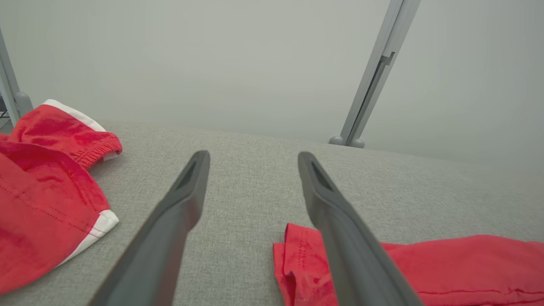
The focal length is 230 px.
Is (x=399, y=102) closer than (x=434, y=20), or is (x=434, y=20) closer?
(x=434, y=20)

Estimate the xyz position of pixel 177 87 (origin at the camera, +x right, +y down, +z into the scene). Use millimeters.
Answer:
(-266, -185, 634)

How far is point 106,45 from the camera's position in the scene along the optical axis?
562mm

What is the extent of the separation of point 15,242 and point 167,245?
0.18 m

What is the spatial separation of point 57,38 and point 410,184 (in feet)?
2.81

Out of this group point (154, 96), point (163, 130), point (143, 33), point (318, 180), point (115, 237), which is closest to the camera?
point (318, 180)

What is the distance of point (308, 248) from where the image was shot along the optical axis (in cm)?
20.3

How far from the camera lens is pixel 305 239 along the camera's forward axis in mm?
208

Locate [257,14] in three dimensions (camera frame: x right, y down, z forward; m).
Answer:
(-0.035, -0.333, 0.540)

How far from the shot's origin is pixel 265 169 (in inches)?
12.46

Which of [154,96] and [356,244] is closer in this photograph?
[356,244]

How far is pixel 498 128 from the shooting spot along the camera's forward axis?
724 millimetres

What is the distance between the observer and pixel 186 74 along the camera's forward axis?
0.61m

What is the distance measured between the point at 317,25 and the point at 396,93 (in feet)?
0.99

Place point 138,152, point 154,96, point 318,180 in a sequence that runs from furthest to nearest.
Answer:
point 154,96
point 138,152
point 318,180

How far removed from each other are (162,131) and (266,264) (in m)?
0.27

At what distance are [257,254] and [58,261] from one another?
153 mm

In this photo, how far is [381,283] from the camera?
5.7cm

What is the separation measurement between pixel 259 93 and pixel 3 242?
0.57m

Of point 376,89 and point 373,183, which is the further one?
point 376,89

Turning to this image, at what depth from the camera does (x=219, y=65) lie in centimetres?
60.5

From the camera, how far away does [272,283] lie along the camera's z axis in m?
0.19

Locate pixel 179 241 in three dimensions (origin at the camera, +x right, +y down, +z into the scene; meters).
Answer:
(-0.028, 0.027, 0.070)
